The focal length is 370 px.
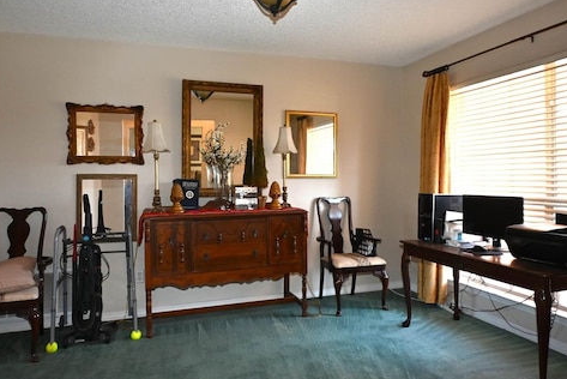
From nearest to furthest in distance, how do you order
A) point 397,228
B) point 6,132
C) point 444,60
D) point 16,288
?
point 16,288 < point 6,132 < point 444,60 < point 397,228

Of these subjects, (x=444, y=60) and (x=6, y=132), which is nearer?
(x=6, y=132)

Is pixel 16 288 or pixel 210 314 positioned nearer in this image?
pixel 16 288

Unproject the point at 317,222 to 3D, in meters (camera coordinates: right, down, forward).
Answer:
(0.36, 0.35, 4.03)

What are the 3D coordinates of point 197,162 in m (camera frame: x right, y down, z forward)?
(-0.85, -0.27, 3.55)

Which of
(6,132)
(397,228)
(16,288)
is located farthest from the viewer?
(397,228)

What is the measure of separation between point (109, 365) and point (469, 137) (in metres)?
3.61

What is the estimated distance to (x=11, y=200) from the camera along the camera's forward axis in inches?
121

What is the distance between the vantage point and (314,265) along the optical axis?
4037 millimetres

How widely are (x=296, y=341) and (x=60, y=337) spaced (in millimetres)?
1899

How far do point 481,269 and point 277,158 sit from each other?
208cm

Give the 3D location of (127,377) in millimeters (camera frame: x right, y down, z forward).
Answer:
(-1027, 1226, 2418)

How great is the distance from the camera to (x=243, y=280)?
10.6 ft

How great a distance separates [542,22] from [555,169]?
112 cm

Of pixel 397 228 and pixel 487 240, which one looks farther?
pixel 397 228

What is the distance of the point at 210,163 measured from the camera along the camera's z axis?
3.58 m

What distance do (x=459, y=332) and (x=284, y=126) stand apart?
2.37 meters

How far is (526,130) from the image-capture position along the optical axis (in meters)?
3.07

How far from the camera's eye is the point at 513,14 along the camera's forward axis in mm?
2973

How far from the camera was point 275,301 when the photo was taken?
3.74 meters

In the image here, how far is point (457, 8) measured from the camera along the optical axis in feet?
9.31

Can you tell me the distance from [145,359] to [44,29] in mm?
2800

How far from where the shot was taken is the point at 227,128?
11.9ft
